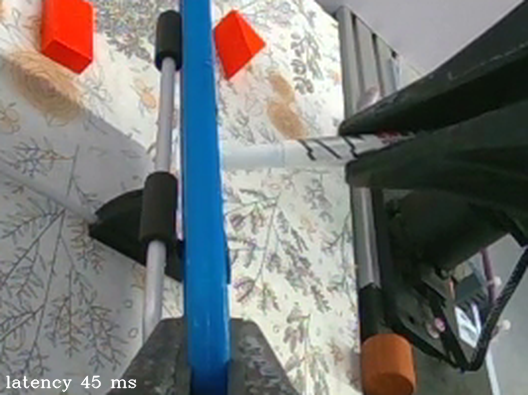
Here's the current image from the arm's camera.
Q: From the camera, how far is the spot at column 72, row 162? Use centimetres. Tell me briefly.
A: Close to 41.4 cm.
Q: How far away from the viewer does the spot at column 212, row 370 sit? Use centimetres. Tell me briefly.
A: I'd estimate 11.8 cm.
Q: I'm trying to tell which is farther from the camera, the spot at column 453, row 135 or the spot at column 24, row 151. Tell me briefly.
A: The spot at column 24, row 151 is more distant.
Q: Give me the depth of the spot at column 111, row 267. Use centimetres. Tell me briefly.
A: Roughly 39.2 cm.
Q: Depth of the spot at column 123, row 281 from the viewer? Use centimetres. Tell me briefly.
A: Close to 39.2 cm.
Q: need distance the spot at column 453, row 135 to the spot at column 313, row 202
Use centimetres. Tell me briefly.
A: About 30.5 cm, straight-line.
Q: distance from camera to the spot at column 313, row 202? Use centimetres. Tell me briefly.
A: The spot at column 313, row 202 sits about 57.1 cm away.
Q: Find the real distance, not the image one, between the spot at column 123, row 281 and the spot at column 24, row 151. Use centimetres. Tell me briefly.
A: Looks like 7.7 cm.
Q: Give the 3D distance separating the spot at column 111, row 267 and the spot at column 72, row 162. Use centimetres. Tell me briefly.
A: Roughly 5.9 cm in a straight line.
